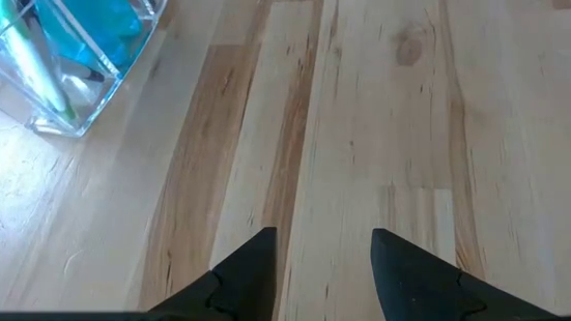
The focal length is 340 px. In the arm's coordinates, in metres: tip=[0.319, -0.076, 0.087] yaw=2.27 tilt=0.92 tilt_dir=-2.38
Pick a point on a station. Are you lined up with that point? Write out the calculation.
Station: pixel (66, 62)
Spot straight below the gripper: (323, 304)
Error right in the picture ≈ -0.183 m
Error up in the picture ≈ 0.169 m
Picture right, in the arm's axes = (cos(yaw), sin(yaw)) = (cos(2.27), sin(2.27)) = (-0.644, 0.765)
Picture up, in the arm's axes = (-sin(yaw), cos(yaw)) = (-0.765, -0.644)
Move = error right × picture right + error up × picture up = -0.183 × (-0.644, 0.765) + 0.169 × (-0.765, -0.644) = (-0.011, -0.249) m
Target = tip + move = (0.319, -0.076) + (-0.011, -0.249) = (0.308, -0.325) m
Distance to move = √((-0.011)² + (-0.249)²) = 0.249 m
Lined up (within 0.02 m)? 0.249 ≥ 0.02, so no
